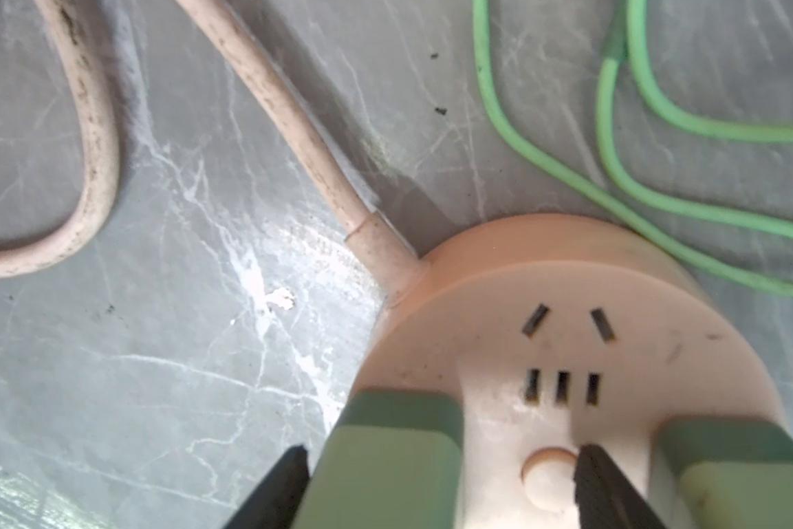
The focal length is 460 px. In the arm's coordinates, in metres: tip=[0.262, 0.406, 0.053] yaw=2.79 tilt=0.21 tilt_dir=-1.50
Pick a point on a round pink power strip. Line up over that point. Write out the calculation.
Round pink power strip: at (572, 320)
Spot straight below the gripper: (452, 440)
Offset right in the picture: about 0.025 m
Offset up in the picture: about 0.028 m
Picture right, in the arm's axes = (cos(yaw), sin(yaw)) = (cos(2.79), sin(2.79)) = (-0.939, 0.344)
Picture up, in the arm's axes = (-sin(yaw), cos(yaw)) = (-0.344, -0.939)
Move = offset right * picture right + offset up * picture up = 0.025 * (-0.939, 0.344) + 0.028 * (-0.344, -0.939) = (-0.033, -0.018) m
New position = tip + move = (0.262, 0.406) + (-0.033, -0.018) = (0.229, 0.388) m
Length of the move = sqrt((-0.033)^2 + (-0.018)^2) = 0.038 m
Lined up already (within 0.02 m)? 0.038 >= 0.02, so no
